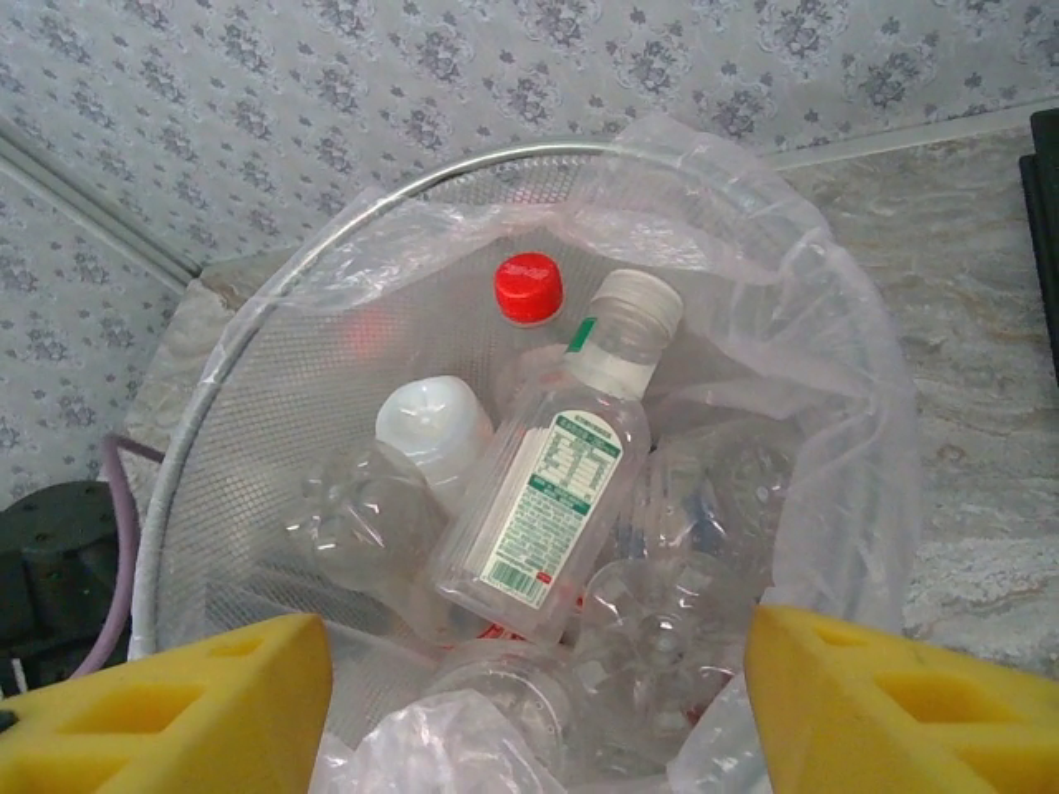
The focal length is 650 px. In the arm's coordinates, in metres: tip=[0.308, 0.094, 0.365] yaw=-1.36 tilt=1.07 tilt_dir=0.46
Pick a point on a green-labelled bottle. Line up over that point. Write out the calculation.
Green-labelled bottle: pixel (555, 498)
Where the gripper would land: (793, 762)
Error right in the image ≈ -0.050 m
Error up in the image ≈ 0.083 m
Image right, in the arm's axes = (cos(yaw), sin(yaw)) = (cos(-1.36), sin(-1.36)) = (0.209, -0.978)
Image up, in the arm's axes = (-sin(yaw), cos(yaw)) = (0.978, 0.209)
Move = error right × image right + error up × image up = -0.050 × (0.209, -0.978) + 0.083 × (0.978, 0.209) = (0.071, 0.066) m
Goal = tip + move = (0.308, 0.094) + (0.071, 0.066) = (0.379, 0.160) m
Distance to move = √(0.071² + 0.066²) = 0.097 m
Already lined up (within 0.02 m)? 0.097 ≥ 0.02, so no
